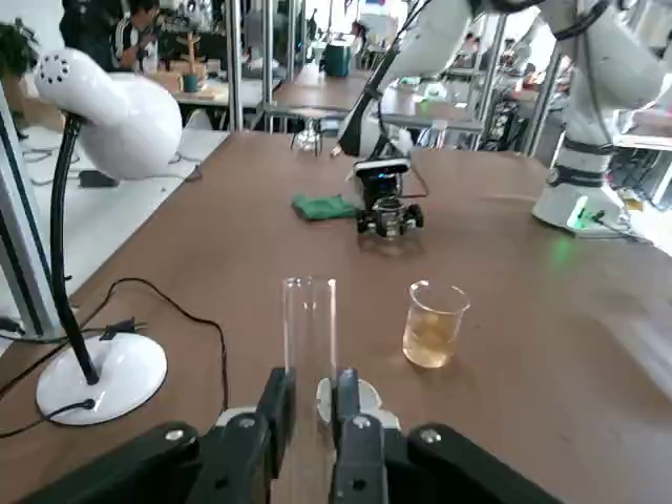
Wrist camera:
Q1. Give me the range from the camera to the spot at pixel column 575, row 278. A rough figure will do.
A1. 79 centimeters

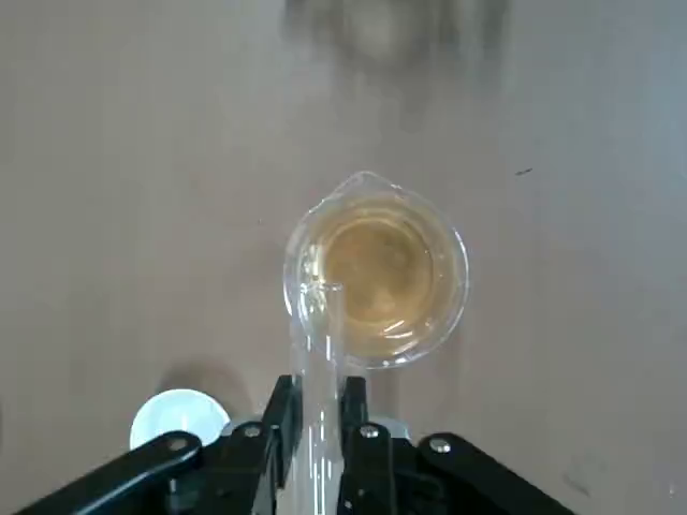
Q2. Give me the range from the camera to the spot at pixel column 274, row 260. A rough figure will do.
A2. 27 centimeters

